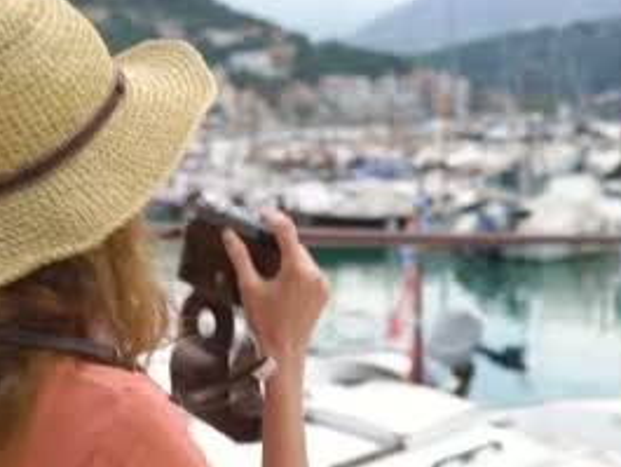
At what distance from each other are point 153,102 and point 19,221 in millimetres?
267

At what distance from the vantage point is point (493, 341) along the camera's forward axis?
2620cm

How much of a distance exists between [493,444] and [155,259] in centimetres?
547

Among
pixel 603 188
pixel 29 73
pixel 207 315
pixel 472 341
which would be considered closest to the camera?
pixel 29 73

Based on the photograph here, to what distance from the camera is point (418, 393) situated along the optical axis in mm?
7424

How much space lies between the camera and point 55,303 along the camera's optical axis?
1339 mm

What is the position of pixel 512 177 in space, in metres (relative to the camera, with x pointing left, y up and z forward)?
(-10.35, 2.88, 58.17)

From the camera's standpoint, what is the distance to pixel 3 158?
52.7 inches

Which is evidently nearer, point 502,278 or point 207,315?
point 207,315

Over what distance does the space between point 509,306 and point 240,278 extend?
99.7 ft

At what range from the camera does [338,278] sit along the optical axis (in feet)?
115

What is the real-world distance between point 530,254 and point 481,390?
17524 millimetres

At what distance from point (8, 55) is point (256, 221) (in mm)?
377

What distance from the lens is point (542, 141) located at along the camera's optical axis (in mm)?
72886

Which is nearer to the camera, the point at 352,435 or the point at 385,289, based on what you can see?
the point at 352,435

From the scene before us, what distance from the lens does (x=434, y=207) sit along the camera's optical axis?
133 ft

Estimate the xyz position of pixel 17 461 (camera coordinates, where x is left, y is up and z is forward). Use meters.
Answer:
(0.35, -0.27, 1.29)

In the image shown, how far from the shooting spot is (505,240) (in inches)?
253

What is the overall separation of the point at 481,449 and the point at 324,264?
31.7 meters

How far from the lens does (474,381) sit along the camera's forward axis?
832 inches

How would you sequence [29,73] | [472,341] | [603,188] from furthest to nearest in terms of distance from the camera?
[603,188] > [472,341] > [29,73]

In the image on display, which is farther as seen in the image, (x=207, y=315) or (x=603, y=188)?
(x=603, y=188)

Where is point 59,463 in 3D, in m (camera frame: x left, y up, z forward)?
(0.29, -0.27, 1.27)
